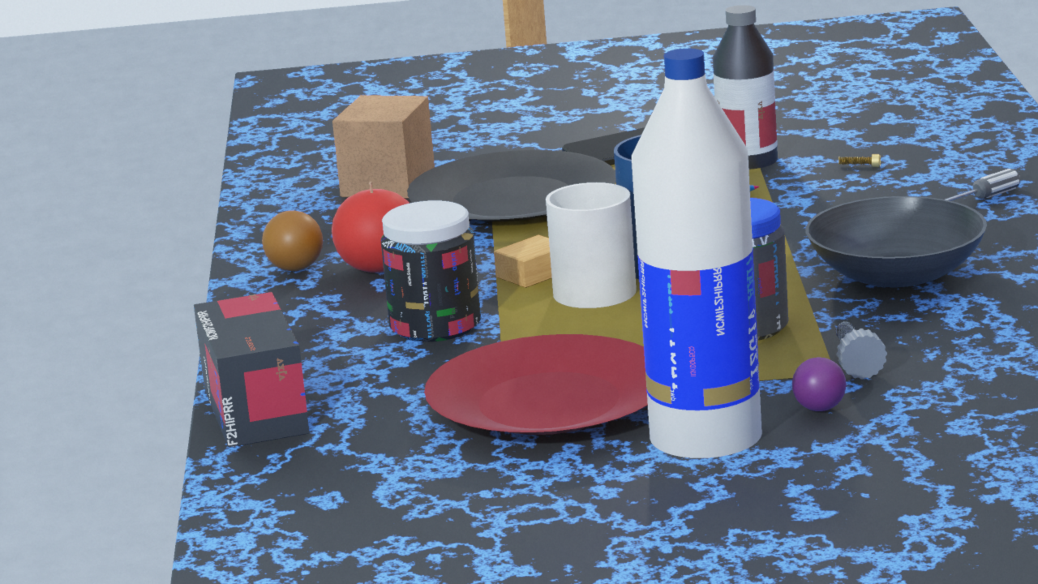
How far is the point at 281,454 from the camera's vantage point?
2.179 m

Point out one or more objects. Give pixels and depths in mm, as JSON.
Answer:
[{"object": "plate", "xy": [542, 384], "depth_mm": 2259}, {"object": "jar", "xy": [430, 271], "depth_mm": 2348}]

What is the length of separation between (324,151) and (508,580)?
104.3 centimetres

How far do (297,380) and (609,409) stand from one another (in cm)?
25.2

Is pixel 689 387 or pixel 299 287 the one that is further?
pixel 299 287

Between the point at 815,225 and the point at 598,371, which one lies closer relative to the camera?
the point at 598,371

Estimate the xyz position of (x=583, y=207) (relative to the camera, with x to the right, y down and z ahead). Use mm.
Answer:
(58, -76, 2462)

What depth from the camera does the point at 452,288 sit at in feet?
7.737

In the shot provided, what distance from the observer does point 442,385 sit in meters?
2.240

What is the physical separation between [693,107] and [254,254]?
0.710m

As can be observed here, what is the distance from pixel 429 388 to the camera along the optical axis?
222.8cm

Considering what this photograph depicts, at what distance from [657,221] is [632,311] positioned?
0.359 metres

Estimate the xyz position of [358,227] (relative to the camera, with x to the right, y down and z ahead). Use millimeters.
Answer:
(-147, -59, 2507)

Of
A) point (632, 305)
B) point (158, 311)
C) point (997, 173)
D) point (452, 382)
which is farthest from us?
point (158, 311)

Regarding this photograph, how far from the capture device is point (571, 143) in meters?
2.837

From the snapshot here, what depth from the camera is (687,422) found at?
2.103m

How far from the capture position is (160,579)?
13.220 ft

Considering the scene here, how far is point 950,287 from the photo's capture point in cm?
240.2
